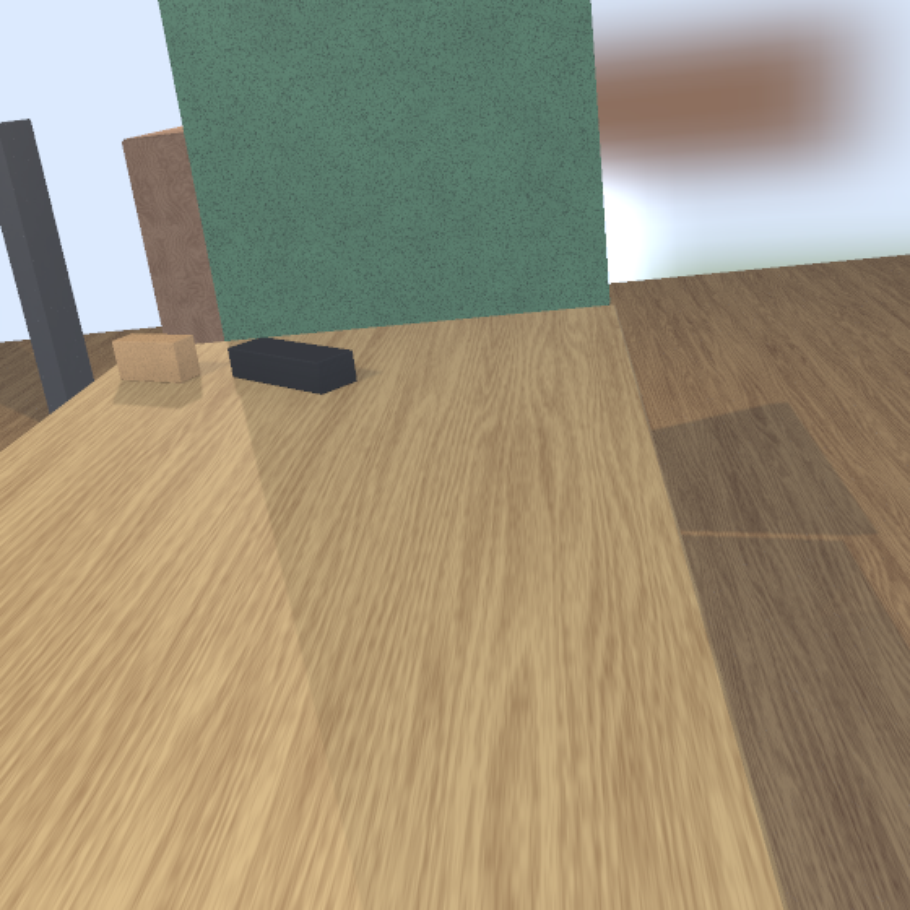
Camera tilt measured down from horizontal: 21°
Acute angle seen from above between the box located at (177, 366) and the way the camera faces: 60°
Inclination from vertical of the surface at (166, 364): 0°
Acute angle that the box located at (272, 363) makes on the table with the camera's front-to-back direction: 44°
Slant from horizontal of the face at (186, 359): 89°
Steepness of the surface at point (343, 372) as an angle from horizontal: 90°
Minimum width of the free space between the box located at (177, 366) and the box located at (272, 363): 1.7 inches
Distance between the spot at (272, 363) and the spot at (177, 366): 4.2 inches
